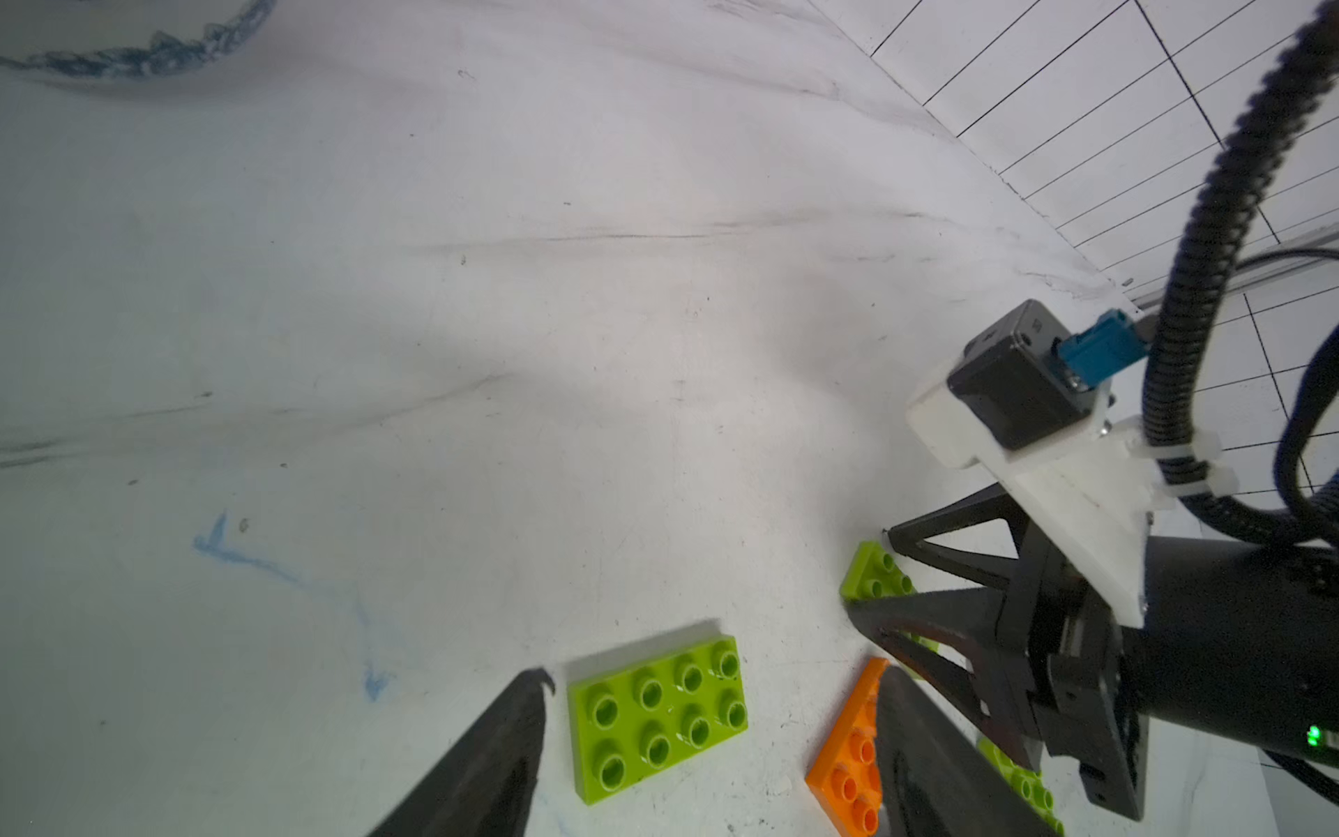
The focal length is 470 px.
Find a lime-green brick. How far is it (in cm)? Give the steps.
Position in the image: (653, 713)
Edges: (573, 746), (743, 692)
Apparent size = sqrt((743 - 573)^2 + (746 - 692)^2) = 178 px
True size: about 6.5 cm
Distance from the camera = focal length * true size / apparent size = 470 * 6.5 / 178 = 17.2 cm
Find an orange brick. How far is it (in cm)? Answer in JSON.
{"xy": [844, 777], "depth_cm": 19.2}
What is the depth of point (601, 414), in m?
0.187
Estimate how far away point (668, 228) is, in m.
0.230
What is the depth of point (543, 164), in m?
0.201
